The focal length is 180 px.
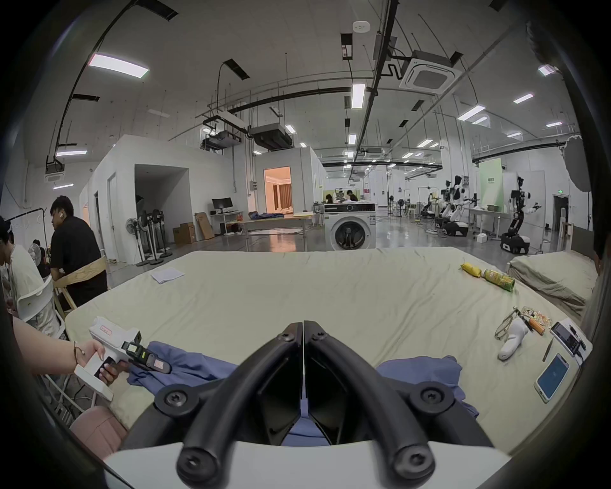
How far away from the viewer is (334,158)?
27.124ft

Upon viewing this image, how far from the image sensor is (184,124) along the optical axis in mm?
5722

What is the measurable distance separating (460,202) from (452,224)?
2.070 feet

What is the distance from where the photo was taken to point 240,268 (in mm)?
899

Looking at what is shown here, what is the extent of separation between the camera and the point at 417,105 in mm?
5380

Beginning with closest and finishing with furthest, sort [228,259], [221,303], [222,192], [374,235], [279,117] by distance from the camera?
[221,303] < [228,259] < [374,235] < [222,192] < [279,117]

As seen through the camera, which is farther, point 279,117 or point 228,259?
point 279,117

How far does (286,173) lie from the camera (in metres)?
6.942

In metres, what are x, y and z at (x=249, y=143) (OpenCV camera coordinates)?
(-2.212, -4.004, 6.238)

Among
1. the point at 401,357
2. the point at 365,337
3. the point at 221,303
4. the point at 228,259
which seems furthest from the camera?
the point at 228,259

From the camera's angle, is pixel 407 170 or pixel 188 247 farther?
pixel 407 170

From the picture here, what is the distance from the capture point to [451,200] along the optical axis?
3.912 m

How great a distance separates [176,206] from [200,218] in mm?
1041

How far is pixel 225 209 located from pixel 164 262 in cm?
341.8

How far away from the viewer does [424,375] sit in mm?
233

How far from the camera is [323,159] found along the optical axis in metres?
8.346

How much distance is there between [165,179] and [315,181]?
5611mm

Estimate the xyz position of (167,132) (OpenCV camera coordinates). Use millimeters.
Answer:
(-6239, -5080, 5513)

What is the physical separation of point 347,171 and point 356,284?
8.042 m

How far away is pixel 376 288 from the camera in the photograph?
0.602 meters

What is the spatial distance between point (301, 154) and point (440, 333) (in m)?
7.242

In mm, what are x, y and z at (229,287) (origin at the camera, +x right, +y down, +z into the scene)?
(-312, 175, 686)

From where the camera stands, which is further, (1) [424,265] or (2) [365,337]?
(1) [424,265]
